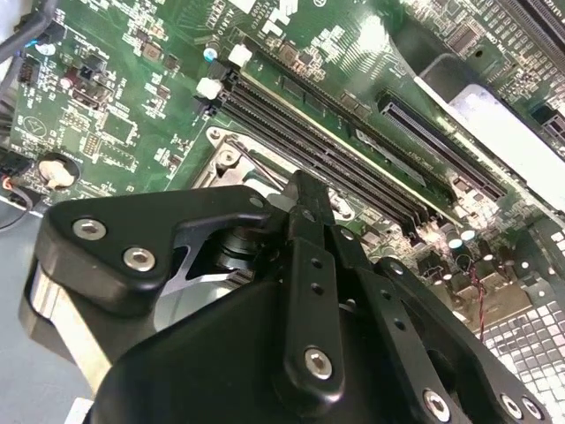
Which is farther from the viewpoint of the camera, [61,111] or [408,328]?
[61,111]

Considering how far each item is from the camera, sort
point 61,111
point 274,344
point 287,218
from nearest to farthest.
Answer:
1. point 274,344
2. point 287,218
3. point 61,111

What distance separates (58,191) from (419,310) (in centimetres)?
22.9

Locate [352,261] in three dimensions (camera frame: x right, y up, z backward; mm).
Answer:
(23, -16, -110)

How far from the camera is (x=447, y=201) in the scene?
0.188 m

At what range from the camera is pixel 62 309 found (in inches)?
2.76

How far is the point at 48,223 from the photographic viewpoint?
0.069m

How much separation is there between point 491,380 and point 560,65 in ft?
0.488

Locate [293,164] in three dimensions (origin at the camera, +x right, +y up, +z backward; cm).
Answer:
(0.7, 2.6, -20.1)

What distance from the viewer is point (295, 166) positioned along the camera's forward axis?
0.201 metres

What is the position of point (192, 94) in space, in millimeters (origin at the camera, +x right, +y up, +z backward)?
(-45, 59, -178)

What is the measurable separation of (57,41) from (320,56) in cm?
12.4

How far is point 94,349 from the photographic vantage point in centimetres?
6.4

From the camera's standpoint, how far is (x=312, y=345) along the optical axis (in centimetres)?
6.6

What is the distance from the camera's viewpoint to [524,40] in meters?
0.151

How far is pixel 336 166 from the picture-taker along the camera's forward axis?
20.0cm

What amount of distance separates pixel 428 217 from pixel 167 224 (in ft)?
0.550

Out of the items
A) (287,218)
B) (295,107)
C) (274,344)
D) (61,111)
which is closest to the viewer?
(274,344)

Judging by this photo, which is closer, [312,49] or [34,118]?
[312,49]

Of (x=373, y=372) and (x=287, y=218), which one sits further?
(x=287, y=218)

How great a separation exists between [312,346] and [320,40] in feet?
0.449

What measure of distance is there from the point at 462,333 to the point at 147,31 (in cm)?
17.3

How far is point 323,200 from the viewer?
0.479 feet
